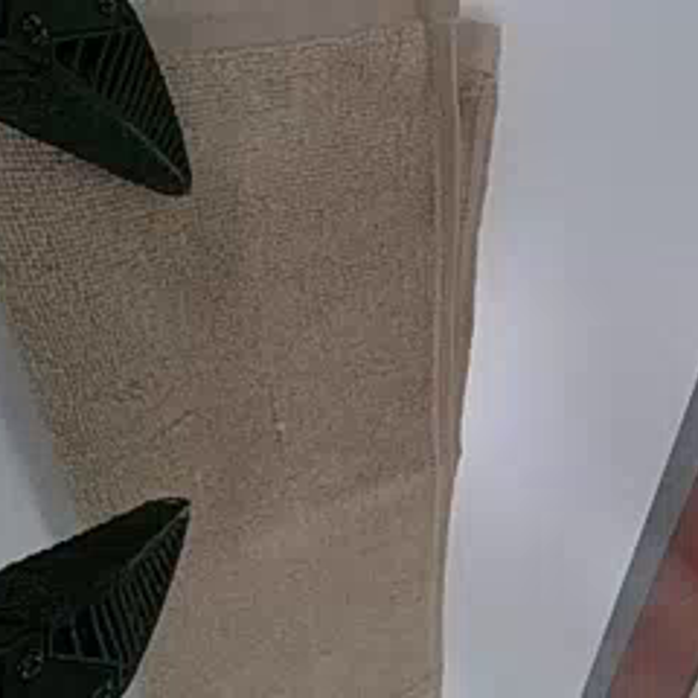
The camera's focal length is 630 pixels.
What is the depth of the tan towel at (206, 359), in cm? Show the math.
Actual span: about 17.8 cm
Opposite edges: (27, 359), (466, 359)
Span in pixels = 466 - 27 = 439 px
Depth = focal length * actual span / span in pixels = 630 * 17.8 / 439 = 25.5 cm
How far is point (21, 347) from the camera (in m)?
0.203
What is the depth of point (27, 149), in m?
0.179
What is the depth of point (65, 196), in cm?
18.9
